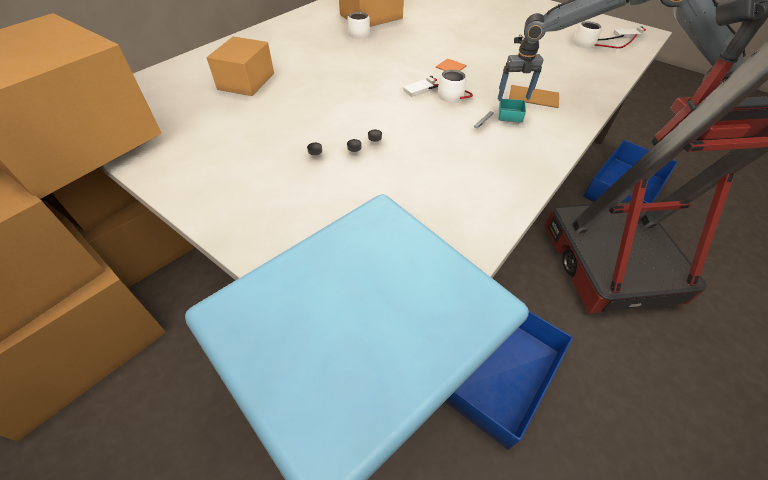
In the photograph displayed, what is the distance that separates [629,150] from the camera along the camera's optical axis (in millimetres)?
2615

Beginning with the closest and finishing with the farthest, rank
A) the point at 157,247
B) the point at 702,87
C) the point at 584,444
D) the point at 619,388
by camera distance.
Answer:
the point at 702,87 < the point at 584,444 < the point at 619,388 < the point at 157,247

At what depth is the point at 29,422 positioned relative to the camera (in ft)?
4.964

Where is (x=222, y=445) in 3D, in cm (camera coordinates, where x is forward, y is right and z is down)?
(152.4, -62.9, 80.1)

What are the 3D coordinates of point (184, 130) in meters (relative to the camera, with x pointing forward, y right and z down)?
(1.581, -0.806, -0.442)

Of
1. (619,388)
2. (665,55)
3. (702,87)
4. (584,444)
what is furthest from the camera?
(665,55)

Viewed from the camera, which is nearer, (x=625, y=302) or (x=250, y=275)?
(x=250, y=275)

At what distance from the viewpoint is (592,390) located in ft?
5.548

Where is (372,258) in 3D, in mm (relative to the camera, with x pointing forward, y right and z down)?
(1110, -33, 52)

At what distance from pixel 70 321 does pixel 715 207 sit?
259.7 cm

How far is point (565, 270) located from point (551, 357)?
52.9 cm

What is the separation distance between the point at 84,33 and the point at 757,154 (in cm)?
242.2

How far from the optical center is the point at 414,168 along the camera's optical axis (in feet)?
4.785

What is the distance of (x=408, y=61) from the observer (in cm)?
199.8

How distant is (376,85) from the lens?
183.8 centimetres

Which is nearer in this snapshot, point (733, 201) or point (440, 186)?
point (440, 186)

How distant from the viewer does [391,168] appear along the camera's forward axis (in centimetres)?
145.6

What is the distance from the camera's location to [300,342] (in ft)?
3.093

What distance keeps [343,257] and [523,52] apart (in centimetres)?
105.5

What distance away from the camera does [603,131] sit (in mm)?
2756

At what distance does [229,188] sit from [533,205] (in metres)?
1.057

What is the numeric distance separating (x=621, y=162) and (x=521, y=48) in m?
1.656

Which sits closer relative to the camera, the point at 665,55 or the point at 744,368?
the point at 744,368
